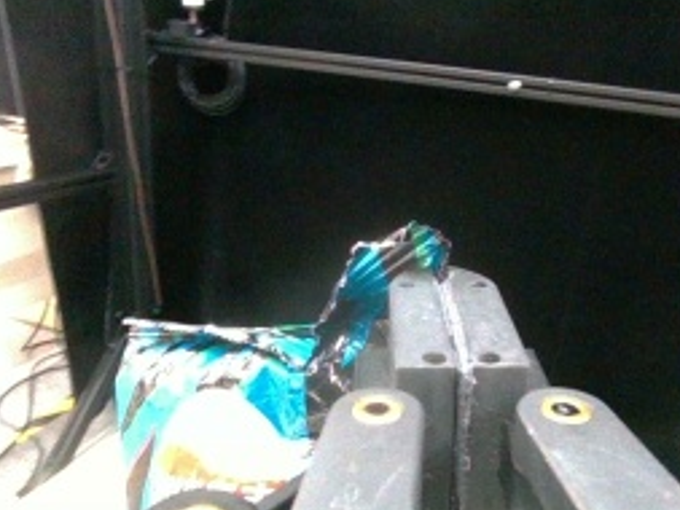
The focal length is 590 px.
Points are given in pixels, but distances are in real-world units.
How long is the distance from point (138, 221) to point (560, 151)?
100.1 cm

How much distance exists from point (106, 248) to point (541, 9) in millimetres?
1132

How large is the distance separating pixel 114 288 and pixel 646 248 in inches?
50.04

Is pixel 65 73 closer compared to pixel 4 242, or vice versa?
pixel 65 73

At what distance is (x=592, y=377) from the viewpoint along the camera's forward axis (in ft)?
4.280

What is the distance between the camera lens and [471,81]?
1192mm

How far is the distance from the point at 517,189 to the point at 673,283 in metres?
0.385

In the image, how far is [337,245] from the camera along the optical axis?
1486 millimetres

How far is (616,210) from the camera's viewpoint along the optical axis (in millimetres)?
1194

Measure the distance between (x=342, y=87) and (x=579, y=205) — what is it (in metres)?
0.596

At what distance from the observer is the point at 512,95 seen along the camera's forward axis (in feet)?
3.889

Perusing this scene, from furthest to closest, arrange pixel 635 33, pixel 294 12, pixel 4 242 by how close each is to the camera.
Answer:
pixel 4 242 → pixel 294 12 → pixel 635 33

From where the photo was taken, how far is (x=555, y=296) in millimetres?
1294

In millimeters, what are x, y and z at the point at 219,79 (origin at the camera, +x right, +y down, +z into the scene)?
(-300, -441, 1508)

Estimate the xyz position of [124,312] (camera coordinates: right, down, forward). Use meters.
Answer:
(-0.552, 0.151, 1.543)

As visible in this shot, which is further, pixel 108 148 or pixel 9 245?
pixel 9 245

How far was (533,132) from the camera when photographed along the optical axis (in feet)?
4.009

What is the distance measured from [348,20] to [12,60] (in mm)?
677

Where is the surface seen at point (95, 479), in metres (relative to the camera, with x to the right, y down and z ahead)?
(-0.230, 0.212, 0.557)

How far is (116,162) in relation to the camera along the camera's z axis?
4.674 feet

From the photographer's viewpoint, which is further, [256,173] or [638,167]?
[256,173]

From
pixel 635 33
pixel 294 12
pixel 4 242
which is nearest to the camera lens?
pixel 635 33

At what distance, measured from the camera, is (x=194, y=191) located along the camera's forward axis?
5.212ft
